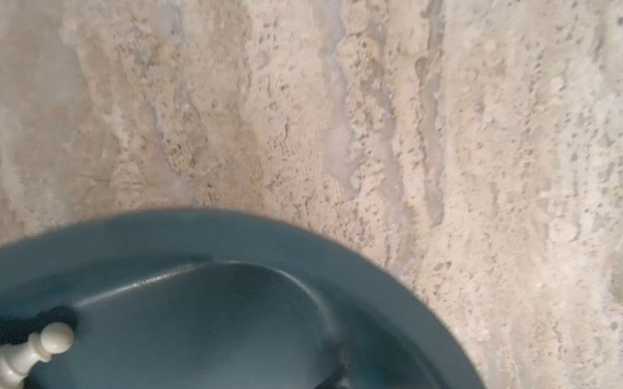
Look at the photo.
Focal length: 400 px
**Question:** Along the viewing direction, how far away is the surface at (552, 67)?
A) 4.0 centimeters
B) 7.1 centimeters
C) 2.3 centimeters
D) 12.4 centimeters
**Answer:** D) 12.4 centimeters

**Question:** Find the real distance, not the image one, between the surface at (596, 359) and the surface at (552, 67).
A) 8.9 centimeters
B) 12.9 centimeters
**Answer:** A) 8.9 centimeters

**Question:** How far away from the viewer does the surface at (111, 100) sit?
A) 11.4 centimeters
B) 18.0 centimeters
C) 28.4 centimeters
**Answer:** A) 11.4 centimeters

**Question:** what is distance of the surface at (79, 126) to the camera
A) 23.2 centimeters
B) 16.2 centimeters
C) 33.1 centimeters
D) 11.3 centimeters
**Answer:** D) 11.3 centimeters

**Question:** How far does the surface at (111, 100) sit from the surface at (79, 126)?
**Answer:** 1.1 centimeters

